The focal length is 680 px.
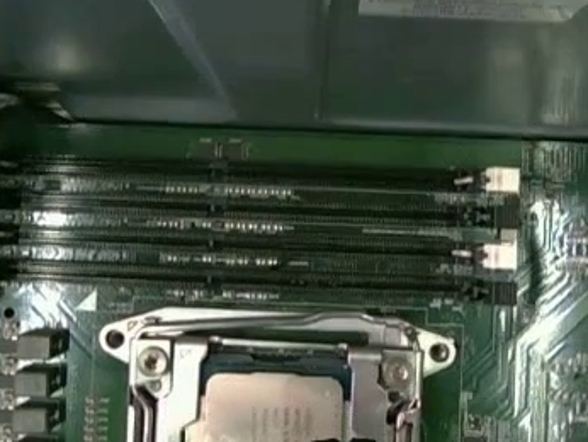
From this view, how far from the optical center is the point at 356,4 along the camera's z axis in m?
0.094

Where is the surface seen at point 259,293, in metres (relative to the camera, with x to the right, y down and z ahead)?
(-0.010, 0.021, 0.197)

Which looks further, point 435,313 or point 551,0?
point 435,313

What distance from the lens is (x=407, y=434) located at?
7.53 inches

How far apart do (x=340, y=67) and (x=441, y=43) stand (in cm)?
2.4

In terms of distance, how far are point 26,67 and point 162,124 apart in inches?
2.05

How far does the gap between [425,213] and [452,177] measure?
1.3 cm

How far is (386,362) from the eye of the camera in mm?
192

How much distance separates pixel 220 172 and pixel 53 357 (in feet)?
0.235

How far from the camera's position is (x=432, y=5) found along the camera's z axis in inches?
3.65

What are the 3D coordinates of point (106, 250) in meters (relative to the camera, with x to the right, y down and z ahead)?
(-0.055, 0.009, 0.198)

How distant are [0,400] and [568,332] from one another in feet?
0.549

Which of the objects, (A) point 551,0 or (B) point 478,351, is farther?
(B) point 478,351

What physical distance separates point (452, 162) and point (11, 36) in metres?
0.122

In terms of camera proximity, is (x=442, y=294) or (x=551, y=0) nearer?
(x=551, y=0)

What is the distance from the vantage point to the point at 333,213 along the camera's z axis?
0.642ft

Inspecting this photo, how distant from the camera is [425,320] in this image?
0.197 m

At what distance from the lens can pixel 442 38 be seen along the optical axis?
10.7cm

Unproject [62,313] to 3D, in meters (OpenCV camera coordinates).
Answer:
(-0.068, 0.027, 0.199)

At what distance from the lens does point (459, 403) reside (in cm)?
19.7

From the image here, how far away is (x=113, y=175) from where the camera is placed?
0.198m
